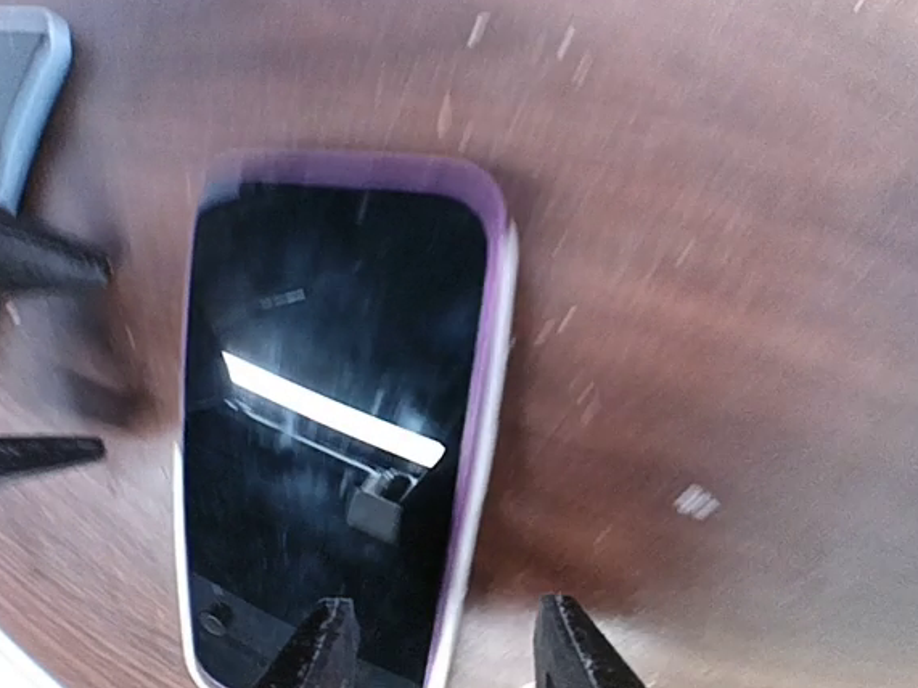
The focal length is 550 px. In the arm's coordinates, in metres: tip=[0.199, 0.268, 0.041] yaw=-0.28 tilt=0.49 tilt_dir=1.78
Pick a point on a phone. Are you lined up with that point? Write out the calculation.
Phone: at (352, 277)
Where the gripper would land: (465, 581)
Gap right in the picture ~ -0.023 m
Gap up in the picture ~ 0.067 m
Picture right, in the arm's axes = (cos(yaw), sin(yaw)) = (cos(-0.28), sin(-0.28)) = (0.961, -0.276)
Picture up, in the arm's axes = (-sin(yaw), cos(yaw)) = (0.276, 0.961)
Move = gap right * picture right + gap up * picture up = -0.023 * (0.961, -0.276) + 0.067 * (0.276, 0.961) = (-0.004, 0.071) m
Goal = tip + move = (0.199, 0.268) + (-0.004, 0.071) = (0.195, 0.339) m
Distance to move = sqrt((-0.004)**2 + 0.071**2) = 0.071 m
Lined up (within 0.02 m)? 0.071 >= 0.02, so no
